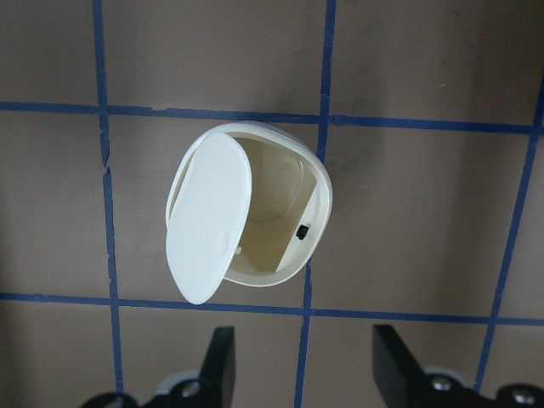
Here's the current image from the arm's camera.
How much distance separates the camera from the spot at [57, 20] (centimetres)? 40.6 centimetres.
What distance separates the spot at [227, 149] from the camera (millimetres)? 270 millimetres.
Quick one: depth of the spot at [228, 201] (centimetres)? 25.1 centimetres.
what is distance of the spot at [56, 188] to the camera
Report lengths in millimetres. 459 millimetres.
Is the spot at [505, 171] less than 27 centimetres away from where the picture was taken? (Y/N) N.
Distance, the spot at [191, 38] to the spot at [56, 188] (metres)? 0.234 metres.
